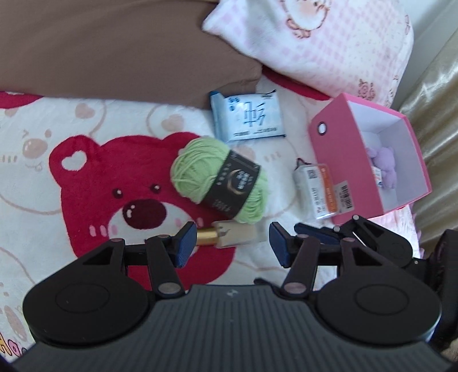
the green yarn ball or the blue-white wipes pack farther away = blue-white wipes pack
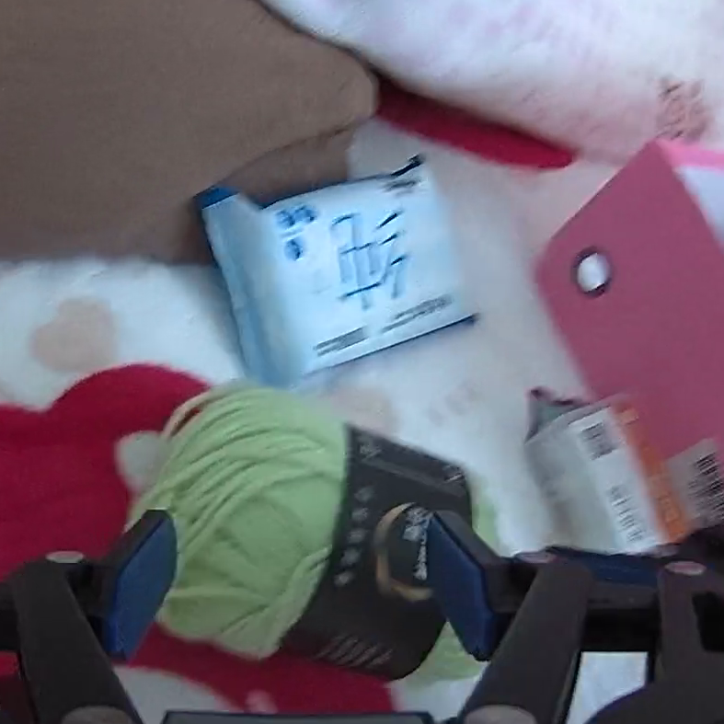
the green yarn ball or the pink box farther away = pink box
